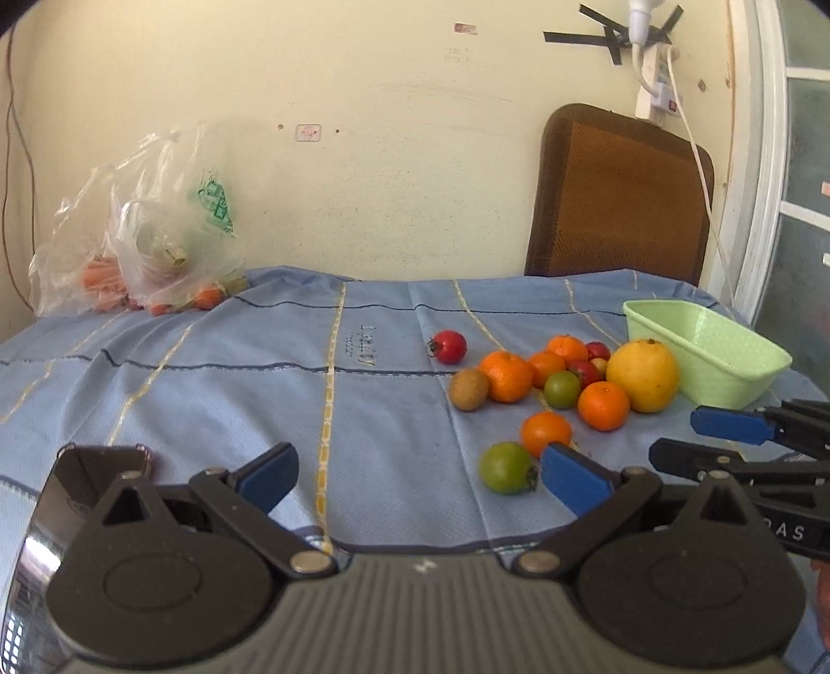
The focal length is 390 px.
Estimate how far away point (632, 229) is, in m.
0.537
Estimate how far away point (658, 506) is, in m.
0.080
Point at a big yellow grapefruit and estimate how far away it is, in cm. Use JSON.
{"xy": [644, 366], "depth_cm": 25.8}
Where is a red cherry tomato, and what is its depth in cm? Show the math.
Pixel: (447, 345)
Edge pixels: (432, 337), (464, 356)
Span in pixels = sqrt((464 - 432)^2 + (356 - 337)^2) = 37 px
Physical span: about 3.0 cm
Distance from the camera = focal length * physical span / span in pixels = 390 * 3.0 / 37 = 31.6 cm
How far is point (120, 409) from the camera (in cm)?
21.6
